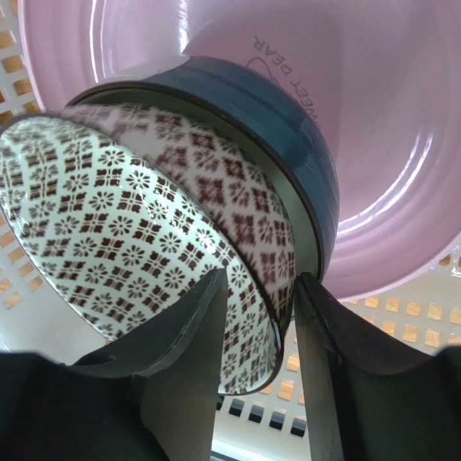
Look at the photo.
> To place the pink plate at (399, 68) at the patterned bowl at (109, 260), would a person move it down or up in the picture?
down
> Locate the patterned bowl at (109, 260) first; is the pink plate at (399, 68) on its left or right side in the image?
right
> Does a forward move of 1 cm leave the gripper's fingertips short of the patterned bowl at (109, 260)?
yes
> Would the fingertips move past the pink plate at (399, 68) with the gripper advancing 5 cm?
no
